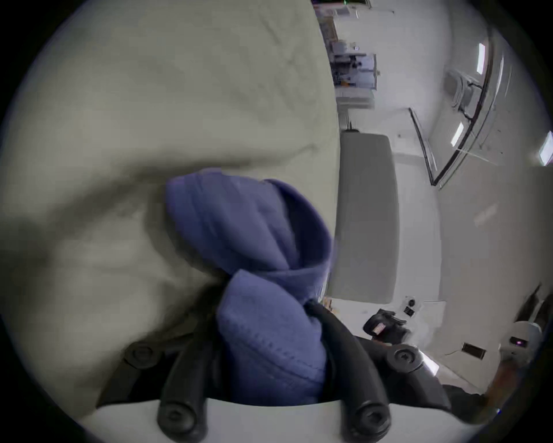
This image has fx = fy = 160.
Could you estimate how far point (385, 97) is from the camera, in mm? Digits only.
4710
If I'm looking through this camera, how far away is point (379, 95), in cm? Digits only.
474.0
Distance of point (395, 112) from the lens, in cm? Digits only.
510.3
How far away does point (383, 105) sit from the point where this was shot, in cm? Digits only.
508.7
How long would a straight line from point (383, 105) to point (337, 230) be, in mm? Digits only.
7990
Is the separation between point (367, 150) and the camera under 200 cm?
yes
